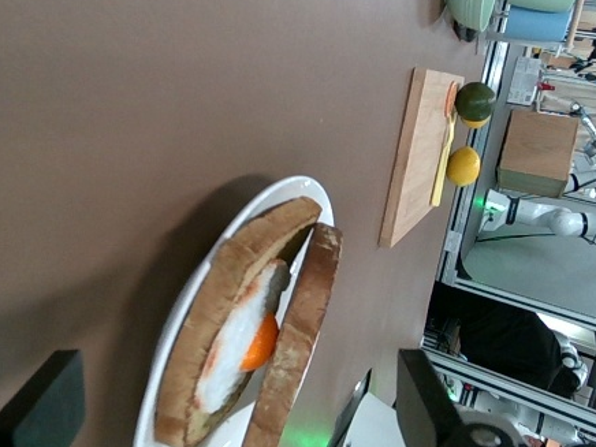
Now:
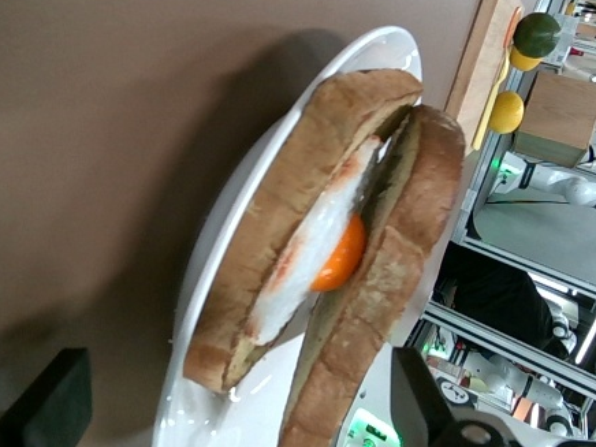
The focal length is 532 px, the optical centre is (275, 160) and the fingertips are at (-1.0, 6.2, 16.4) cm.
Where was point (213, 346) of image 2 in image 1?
[174, 417]
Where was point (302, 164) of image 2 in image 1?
[215, 295]
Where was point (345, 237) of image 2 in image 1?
[259, 332]
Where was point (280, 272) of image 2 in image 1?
[209, 364]
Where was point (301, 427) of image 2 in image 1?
out of view
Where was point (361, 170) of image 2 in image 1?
[263, 287]
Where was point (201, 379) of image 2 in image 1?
[169, 442]
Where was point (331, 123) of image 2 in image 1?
[228, 270]
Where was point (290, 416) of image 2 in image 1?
out of view
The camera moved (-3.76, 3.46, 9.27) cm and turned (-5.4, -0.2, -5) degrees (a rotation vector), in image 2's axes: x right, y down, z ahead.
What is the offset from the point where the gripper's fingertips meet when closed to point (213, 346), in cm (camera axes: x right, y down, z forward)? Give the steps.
In image 1: (174, 417)
Lens distortion: small
With the camera's turn undone = (174, 417) rotated by (5.4, 0.2, 5) degrees = (161, 348)
Parallax in x = 161 - 213 = -52 px
Pixels from centre = 161 - 275 = -114 px
Depth = (focal length * move right - pixels from centre * move ahead) / parallax = (532 * (-3.76) - (-114) * 9.27) / (-52) = (-2000.32 - (-1056.78)) / (-52) = -943.54 / (-52) = 18.1 cm
Right of the camera = (x - centre x) * depth / focal length = (213 - 275) * 18.1 / 532 = -2.1 cm
Down from the camera = (y - centre y) * depth / focal length = (346 - 160) * 18.1 / 532 = 6.3 cm
From the fingertips = (right, down, depth) - fingertips = (-2.1, 6.3, 18.1) - (-1.0, 6.2, 16.4) = (-1.1, 0.1, 1.7) cm
Between the fingers? no
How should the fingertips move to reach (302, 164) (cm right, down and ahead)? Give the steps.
In image 1: (215, 295)
Lens distortion: small
With the camera's turn undone = (215, 295) rotated by (5.4, 0.2, 5) degrees = (209, 237)
Parallax in x = 209 - 302 = -93 px
Pixels from centre = 209 - 275 = -66 px
Depth = (focal length * move right - pixels from centre * move ahead) / parallax = (532 * (-3.76) - (-66) * 9.27) / (-93) = (-2000.32 - (-611.82)) / (-93) = -1388.5 / (-93) = 14.9 cm
Right of the camera = (x - centre x) * depth / focal length = (302 - 275) * 14.9 / 532 = 0.8 cm
Down from the camera = (y - centre y) * depth / focal length = (164 - 160) * 14.9 / 532 = 0.1 cm
From the fingertips = (right, down, depth) - fingertips = (0.8, 0.1, 14.9) - (-1.0, 6.2, 16.4) = (1.8, -6.1, -1.5) cm
Between the fingers? no
